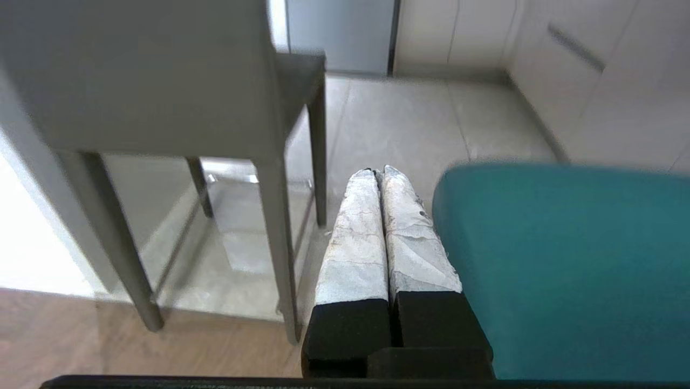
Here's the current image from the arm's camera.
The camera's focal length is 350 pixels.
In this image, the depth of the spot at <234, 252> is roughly 106.2 cm.
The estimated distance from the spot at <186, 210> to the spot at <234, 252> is 27.6 cm.
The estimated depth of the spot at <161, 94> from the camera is 44.9 cm.
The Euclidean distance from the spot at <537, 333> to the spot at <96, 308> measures 104.1 cm.
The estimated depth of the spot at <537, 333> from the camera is 23.4 cm.
